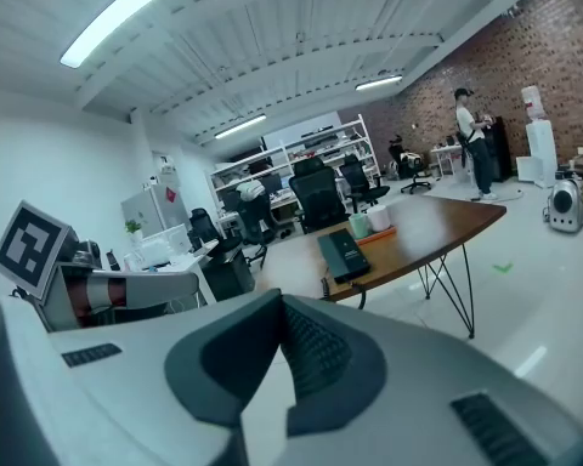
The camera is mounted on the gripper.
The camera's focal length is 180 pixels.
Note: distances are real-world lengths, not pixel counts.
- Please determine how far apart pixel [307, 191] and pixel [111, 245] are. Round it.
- I'd say 206cm.
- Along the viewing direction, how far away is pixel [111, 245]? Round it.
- Estimated at 134cm.
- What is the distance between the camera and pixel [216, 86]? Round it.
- It's roughly 204cm from the lens.
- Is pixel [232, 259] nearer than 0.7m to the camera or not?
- no
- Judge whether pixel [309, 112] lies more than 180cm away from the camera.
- yes
